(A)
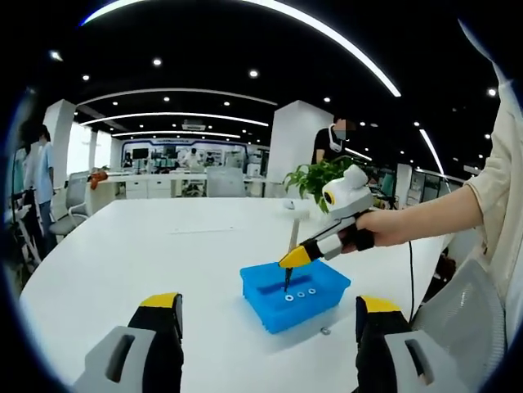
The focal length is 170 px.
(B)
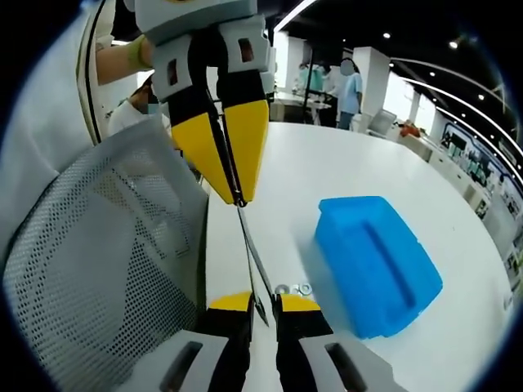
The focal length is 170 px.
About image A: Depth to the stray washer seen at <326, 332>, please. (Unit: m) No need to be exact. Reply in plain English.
The camera is separated from the stray washer seen at <326, 332> by 0.2 m.
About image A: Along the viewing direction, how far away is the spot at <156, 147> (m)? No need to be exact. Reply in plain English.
The distance from the camera to the spot at <156, 147> comes out to 4.2 m.
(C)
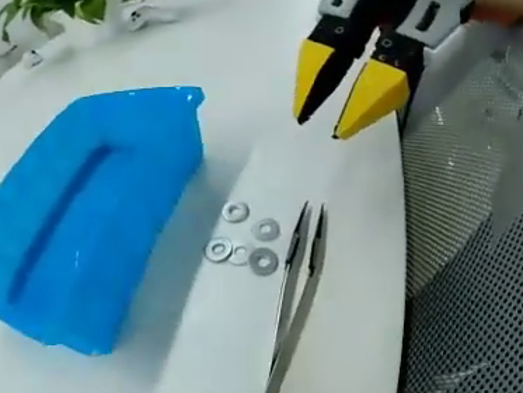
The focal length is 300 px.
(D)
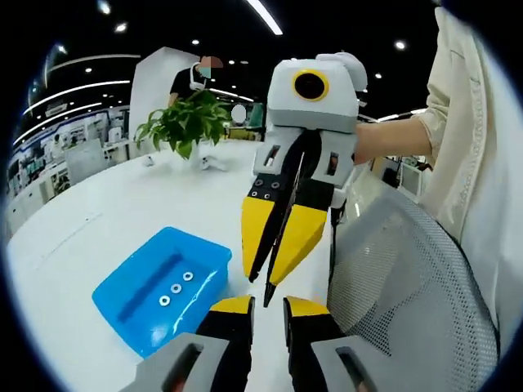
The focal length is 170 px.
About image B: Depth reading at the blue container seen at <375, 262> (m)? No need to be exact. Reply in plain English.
Relative to the camera, the blue container seen at <375, 262> sits at a depth of 0.2 m.
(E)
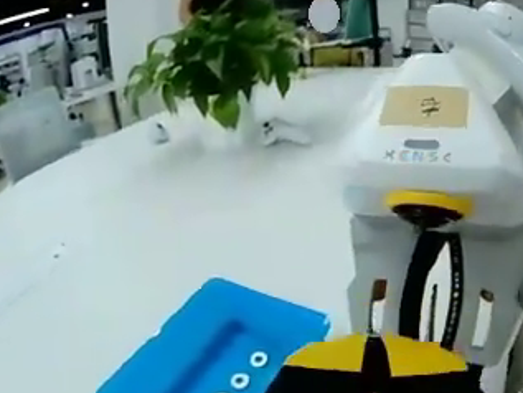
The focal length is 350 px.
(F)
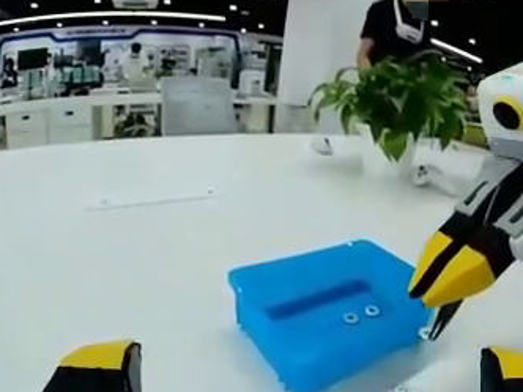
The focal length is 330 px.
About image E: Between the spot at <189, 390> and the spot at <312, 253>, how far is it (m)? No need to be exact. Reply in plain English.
Between the spot at <312, 253> and the spot at <189, 390>, the distance is 0.2 m.
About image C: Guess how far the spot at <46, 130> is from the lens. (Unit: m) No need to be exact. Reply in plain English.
The photo places the spot at <46, 130> at a depth of 0.2 m.
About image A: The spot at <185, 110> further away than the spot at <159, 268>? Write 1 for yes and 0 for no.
1
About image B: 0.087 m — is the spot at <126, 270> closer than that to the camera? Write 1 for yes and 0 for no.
0
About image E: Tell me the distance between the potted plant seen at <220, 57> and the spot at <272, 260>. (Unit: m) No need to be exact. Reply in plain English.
The vector from the potted plant seen at <220, 57> to the spot at <272, 260> has a length of 0.4 m.
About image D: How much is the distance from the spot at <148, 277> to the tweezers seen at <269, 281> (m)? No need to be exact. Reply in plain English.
Measured in 3D, the distance from the spot at <148, 277> to the tweezers seen at <269, 281> is 0.2 m.
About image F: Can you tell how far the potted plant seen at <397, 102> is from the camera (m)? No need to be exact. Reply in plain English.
Relative to the camera, the potted plant seen at <397, 102> sits at a depth of 0.6 m.
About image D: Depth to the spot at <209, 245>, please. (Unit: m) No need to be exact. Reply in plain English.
The distance from the camera to the spot at <209, 245> comes out to 0.2 m.
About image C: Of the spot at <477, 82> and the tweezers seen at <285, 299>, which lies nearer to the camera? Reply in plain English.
Between the spot at <477, 82> and the tweezers seen at <285, 299>, the lens is nearest to the tweezers seen at <285, 299>.
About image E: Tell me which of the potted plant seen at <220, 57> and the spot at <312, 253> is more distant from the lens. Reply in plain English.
Of the potted plant seen at <220, 57> and the spot at <312, 253>, the one farther from the camera is the potted plant seen at <220, 57>.
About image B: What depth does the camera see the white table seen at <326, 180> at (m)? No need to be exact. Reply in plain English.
The camera sees the white table seen at <326, 180> at a depth of 0.3 m.
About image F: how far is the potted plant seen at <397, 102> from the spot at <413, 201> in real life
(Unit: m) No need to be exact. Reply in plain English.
The spot at <413, 201> and the potted plant seen at <397, 102> sit about 0.2 m from each other.
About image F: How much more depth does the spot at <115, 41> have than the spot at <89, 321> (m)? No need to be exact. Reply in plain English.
The difference in camera distance, the spot at <115, 41> minus the spot at <89, 321>, is 4.3 m.
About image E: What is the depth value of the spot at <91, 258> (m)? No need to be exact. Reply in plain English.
The spot at <91, 258> sits 0.5 m from the camera.
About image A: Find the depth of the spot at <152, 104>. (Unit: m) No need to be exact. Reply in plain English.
The spot at <152, 104> sits 3.0 m from the camera.
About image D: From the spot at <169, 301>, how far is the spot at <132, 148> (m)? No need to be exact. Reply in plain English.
The distance from the spot at <169, 301> to the spot at <132, 148> is 3.2 m.
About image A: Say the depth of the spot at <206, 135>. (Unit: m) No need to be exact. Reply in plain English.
The camera is separated from the spot at <206, 135> by 4.8 m.
